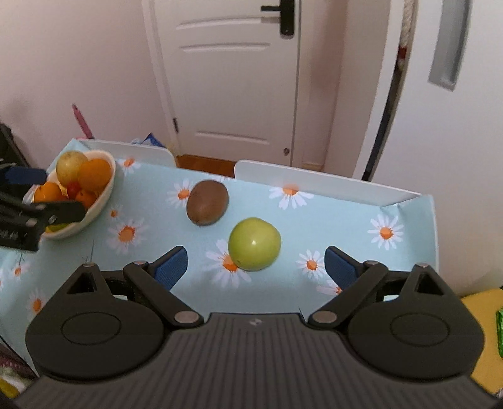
**Question:** I'm curious how wide the round green apple located at (254, 240) is.
(A) 53 mm (B) 34 mm (C) 83 mm (D) 130 mm
**Answer:** A

**Question:** How much distance separates the camera from the bowl located at (72, 229)?
(A) 459 mm (B) 817 mm (C) 145 mm (D) 258 mm
**Answer:** D

**Question:** The orange located at (95, 172) or the round green apple located at (254, 240): which one is nearer the camera?
(A) the orange (B) the round green apple
**Answer:** B

